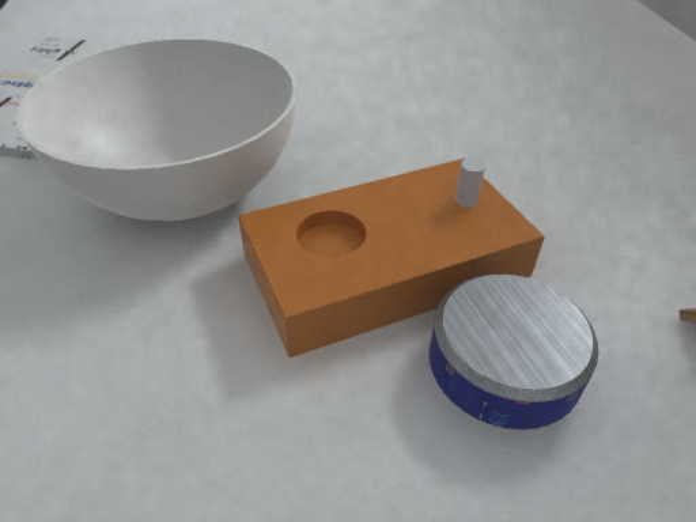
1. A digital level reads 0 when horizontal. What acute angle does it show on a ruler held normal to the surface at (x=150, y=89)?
27°
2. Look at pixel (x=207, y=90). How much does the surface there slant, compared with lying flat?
61°
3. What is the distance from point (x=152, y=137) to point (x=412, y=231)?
24.8 cm
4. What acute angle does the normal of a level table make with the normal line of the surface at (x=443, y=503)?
0°
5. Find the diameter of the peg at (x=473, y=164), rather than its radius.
1.5 cm
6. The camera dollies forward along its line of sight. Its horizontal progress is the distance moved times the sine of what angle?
46°
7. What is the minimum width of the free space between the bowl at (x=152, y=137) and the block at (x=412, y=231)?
1.8 cm
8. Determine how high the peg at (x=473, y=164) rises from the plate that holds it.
2.8 cm
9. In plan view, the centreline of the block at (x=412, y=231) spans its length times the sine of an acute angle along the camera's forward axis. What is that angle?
23°
